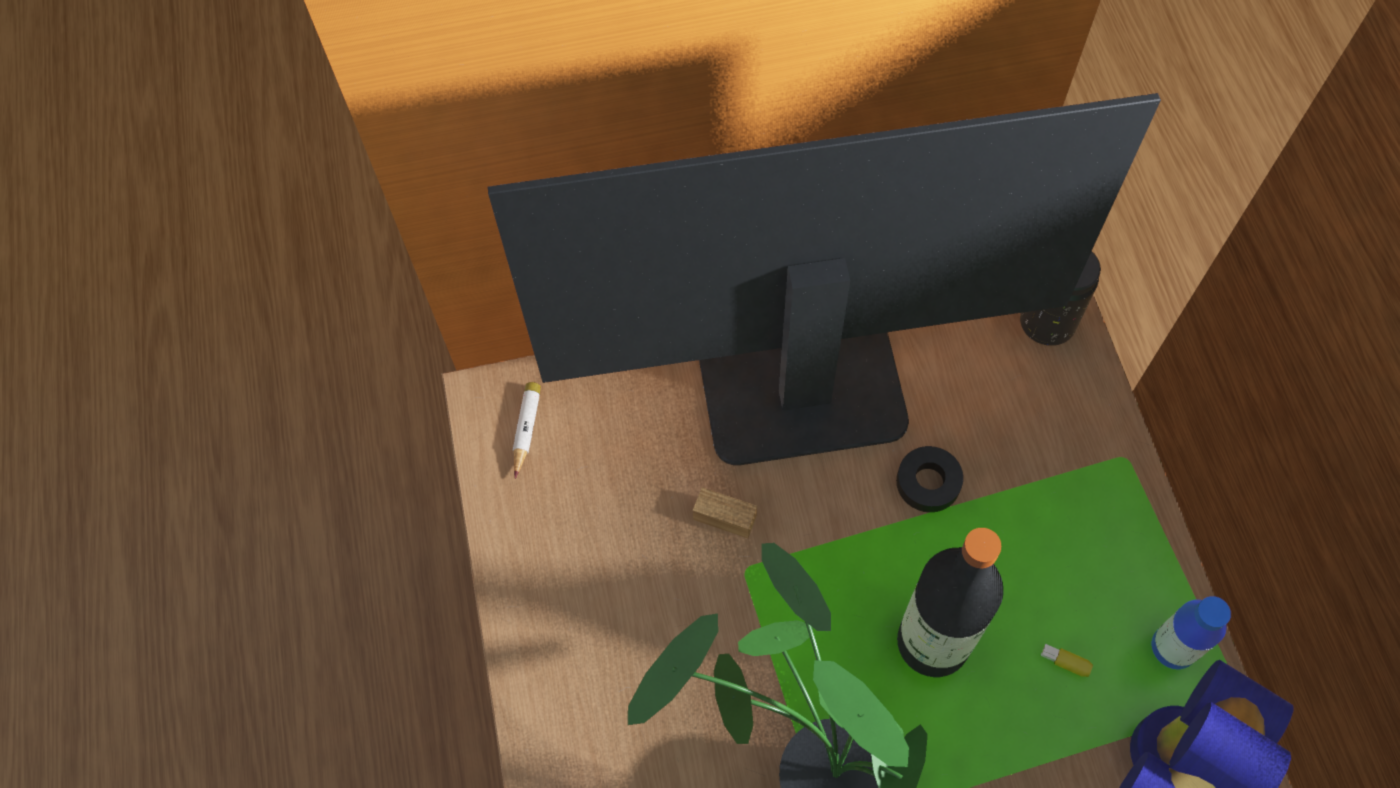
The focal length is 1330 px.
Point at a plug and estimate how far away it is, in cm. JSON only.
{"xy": [1068, 660], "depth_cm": 136.2}
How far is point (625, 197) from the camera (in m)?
1.123
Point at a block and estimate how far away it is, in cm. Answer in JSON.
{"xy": [724, 512], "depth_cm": 142.2}
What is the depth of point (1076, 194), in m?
1.229
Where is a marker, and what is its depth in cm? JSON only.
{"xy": [525, 424], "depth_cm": 148.5}
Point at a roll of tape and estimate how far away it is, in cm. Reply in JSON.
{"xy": [937, 464], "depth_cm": 145.2}
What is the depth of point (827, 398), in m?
1.484
